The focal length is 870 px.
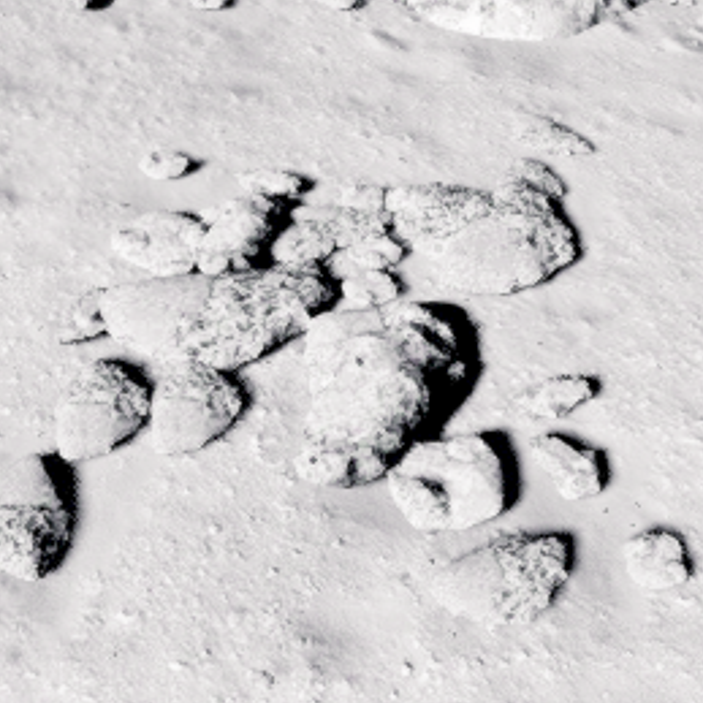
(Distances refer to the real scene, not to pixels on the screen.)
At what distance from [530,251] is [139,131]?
16.5 feet

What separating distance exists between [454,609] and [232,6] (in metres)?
10.6

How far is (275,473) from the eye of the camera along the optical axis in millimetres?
7458

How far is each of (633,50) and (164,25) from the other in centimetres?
682

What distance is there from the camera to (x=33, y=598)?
6744 mm

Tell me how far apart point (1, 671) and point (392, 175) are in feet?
22.1

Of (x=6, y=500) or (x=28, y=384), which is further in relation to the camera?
(x=28, y=384)

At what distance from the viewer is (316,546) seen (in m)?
6.92

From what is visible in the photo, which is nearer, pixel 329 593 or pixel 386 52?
pixel 329 593

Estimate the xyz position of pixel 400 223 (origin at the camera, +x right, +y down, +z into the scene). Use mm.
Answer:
(619, -1349, 9773)

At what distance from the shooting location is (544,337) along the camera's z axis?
8.49 m

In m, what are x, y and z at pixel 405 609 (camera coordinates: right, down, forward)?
(0.44, 1.98, 6.46)

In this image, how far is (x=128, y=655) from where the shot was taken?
20.9 ft

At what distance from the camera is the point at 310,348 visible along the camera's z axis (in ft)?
26.8

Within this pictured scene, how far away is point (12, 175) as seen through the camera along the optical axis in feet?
34.9

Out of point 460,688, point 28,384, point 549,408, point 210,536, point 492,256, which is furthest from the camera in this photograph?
point 492,256

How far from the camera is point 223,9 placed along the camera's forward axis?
45.6ft

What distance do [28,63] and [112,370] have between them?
604 centimetres

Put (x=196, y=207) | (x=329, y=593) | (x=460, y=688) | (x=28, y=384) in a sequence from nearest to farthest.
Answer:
(x=460, y=688)
(x=329, y=593)
(x=28, y=384)
(x=196, y=207)

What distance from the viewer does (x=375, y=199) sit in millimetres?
10023

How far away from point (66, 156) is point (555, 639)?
7871mm

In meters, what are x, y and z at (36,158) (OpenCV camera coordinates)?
(-3.36, -2.06, 10.87)

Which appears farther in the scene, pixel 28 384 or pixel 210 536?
pixel 28 384
